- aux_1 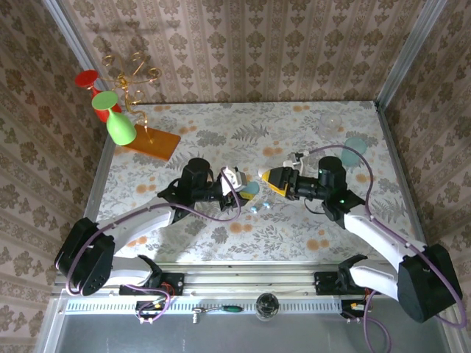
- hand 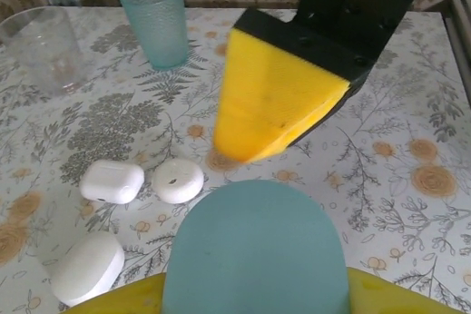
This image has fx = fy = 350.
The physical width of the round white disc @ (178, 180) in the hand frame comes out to 4.8 centimeters.
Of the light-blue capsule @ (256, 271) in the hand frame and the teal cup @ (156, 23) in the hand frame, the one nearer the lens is the light-blue capsule.
